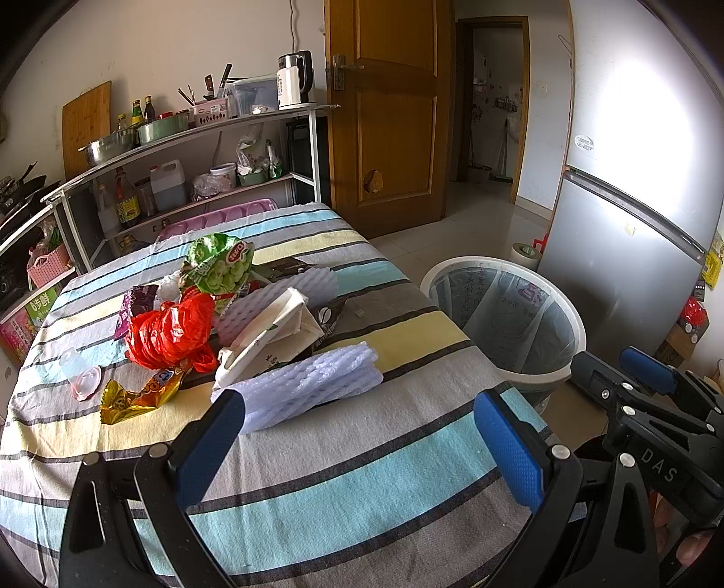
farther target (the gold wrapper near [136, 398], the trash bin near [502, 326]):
the trash bin
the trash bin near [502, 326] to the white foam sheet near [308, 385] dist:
396 mm
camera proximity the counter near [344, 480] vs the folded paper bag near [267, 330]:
the counter
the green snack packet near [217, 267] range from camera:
196 mm
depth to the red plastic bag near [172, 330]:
160 mm
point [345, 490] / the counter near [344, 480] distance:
7 mm
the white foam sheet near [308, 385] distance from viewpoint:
163 mm
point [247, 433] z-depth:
165 mm
